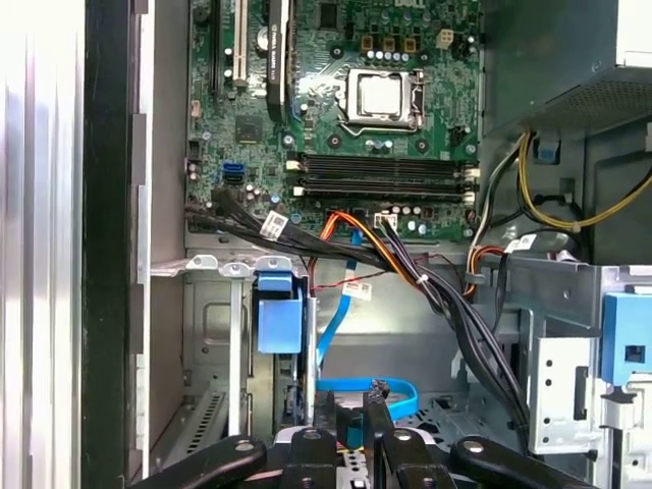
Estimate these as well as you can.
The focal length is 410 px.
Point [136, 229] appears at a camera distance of 179 mm.
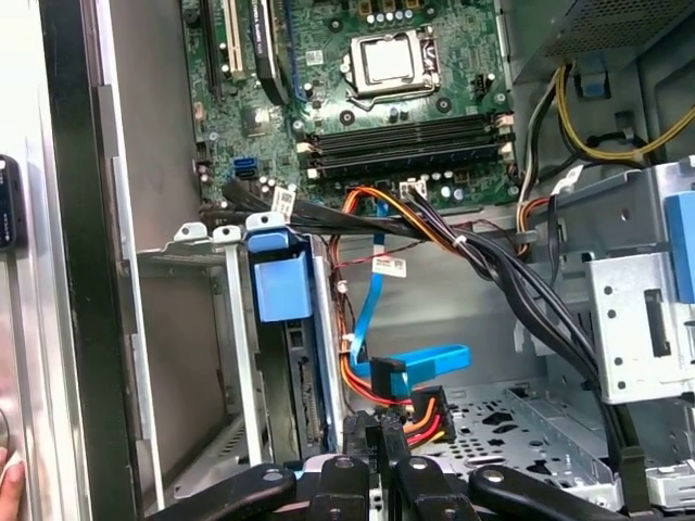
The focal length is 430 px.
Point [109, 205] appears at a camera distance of 180 mm.
